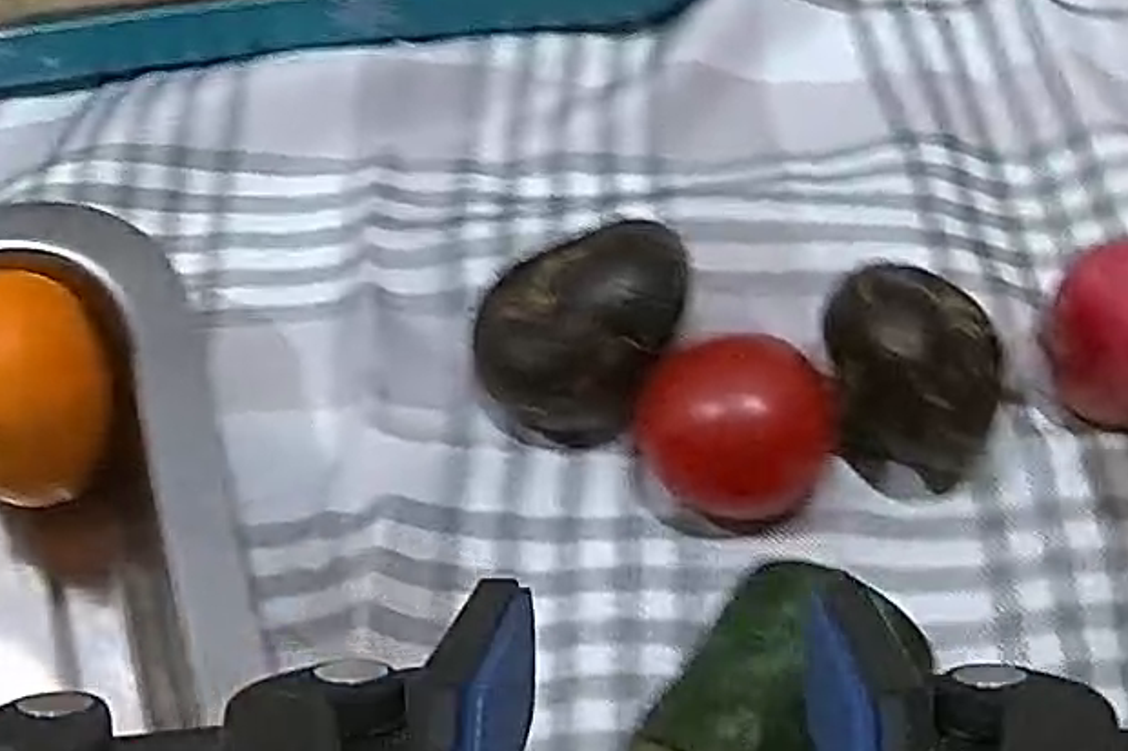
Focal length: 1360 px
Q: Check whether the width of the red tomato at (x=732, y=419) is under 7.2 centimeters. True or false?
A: true
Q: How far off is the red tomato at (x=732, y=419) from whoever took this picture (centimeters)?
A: 22.6 centimeters
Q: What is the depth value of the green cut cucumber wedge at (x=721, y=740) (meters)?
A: 0.184 meters
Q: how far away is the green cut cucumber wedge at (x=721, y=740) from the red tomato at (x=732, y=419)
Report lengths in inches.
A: 2.3 inches
